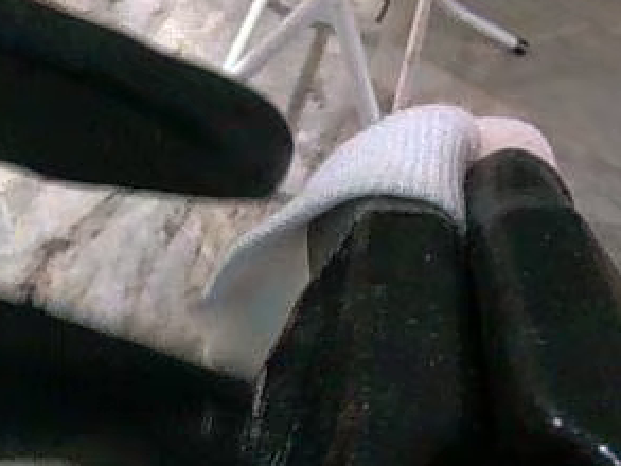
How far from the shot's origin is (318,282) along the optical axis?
0.223 ft

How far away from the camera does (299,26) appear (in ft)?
3.052

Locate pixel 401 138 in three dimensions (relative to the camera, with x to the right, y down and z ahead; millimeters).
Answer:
(9, -9, 84)

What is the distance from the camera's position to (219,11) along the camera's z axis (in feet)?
4.209

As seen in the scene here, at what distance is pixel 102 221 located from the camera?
3.455 feet

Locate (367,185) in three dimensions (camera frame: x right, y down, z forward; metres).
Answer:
(0.005, -0.004, 0.078)

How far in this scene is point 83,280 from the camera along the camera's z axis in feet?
3.307

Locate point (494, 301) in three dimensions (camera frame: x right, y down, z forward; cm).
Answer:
(1.4, 0.5, 6.5)

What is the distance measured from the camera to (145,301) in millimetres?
1006

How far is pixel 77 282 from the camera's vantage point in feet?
3.298

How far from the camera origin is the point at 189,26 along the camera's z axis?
4.116 feet

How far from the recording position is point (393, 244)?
7.0cm
